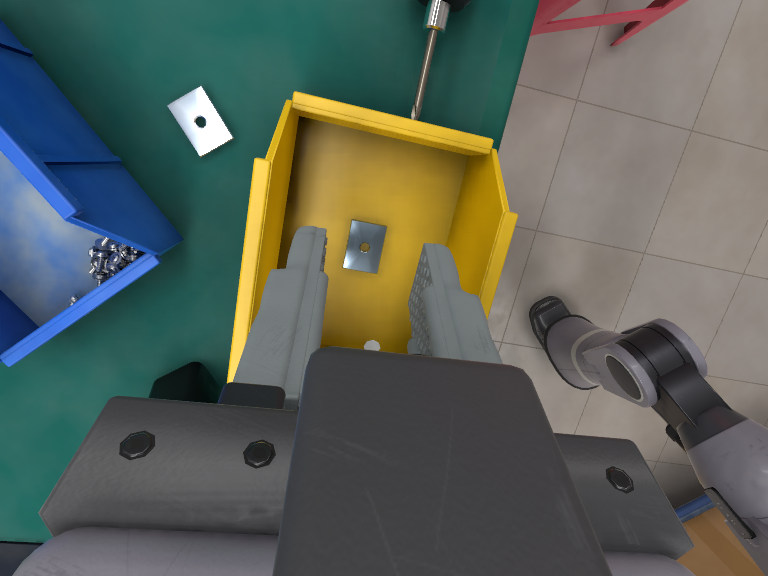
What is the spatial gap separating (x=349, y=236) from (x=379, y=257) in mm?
20

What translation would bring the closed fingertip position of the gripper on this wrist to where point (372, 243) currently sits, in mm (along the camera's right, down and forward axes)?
(-1, -16, 68)

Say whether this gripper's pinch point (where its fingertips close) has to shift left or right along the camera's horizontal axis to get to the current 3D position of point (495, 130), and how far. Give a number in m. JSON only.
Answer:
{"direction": "right", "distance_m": 0.064}

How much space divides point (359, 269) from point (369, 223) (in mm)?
26

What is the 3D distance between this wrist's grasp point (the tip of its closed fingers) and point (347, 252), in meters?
0.071

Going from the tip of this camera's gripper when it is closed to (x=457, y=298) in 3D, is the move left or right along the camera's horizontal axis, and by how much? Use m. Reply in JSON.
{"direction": "right", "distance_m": 0.027}

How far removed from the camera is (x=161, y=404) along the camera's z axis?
0.226 ft

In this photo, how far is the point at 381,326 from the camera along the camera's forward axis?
244 mm

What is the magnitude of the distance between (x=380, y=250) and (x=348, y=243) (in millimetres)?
18

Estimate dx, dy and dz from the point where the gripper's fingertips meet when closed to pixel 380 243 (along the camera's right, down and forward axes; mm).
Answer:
(3, -16, 69)

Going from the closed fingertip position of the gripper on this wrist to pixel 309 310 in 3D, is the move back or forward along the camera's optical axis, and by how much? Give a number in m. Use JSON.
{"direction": "back", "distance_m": 0.048}

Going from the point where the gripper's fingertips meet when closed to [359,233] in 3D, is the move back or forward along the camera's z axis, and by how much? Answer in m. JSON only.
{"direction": "forward", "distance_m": 0.066}

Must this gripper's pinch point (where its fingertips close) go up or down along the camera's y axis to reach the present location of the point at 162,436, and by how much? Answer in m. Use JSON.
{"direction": "down", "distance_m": 0.031}

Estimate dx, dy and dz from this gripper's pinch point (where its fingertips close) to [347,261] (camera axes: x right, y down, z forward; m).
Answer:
(-0.015, -0.006, 0.070)

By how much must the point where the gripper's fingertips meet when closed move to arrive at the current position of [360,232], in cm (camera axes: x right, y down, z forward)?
(-0.7, -2.2, 6.6)

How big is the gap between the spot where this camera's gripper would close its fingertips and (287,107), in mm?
76

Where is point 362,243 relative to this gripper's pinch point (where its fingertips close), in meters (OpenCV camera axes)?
(-0.006, -0.016, 0.068)

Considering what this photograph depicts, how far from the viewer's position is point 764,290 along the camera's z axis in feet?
3.737

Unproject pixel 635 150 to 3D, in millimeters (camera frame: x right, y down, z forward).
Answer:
(593, -324, 991)

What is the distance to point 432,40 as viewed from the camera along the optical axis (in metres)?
0.189
